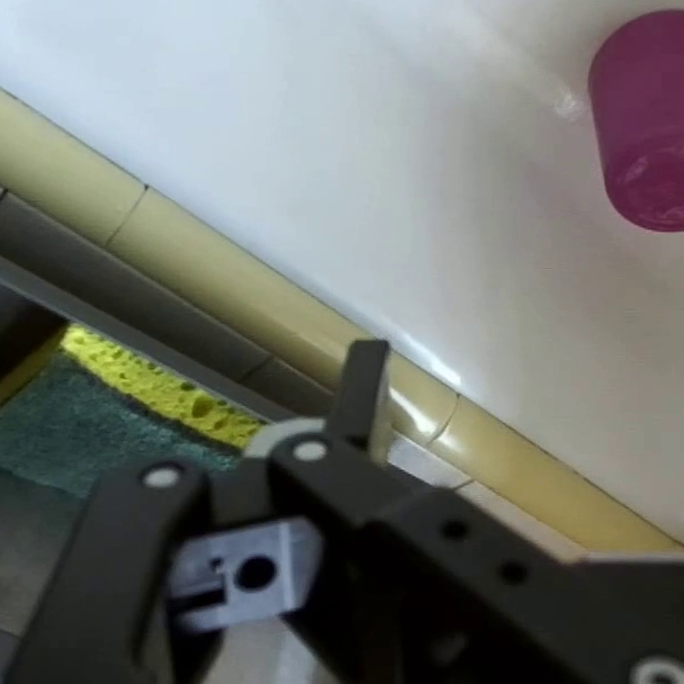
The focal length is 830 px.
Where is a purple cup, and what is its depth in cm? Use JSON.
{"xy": [672, 120], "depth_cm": 33.8}
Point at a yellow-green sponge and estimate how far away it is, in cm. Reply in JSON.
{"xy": [108, 415], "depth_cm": 23.8}
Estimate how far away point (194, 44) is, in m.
0.31
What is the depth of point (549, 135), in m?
0.42
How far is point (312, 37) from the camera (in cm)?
35.2
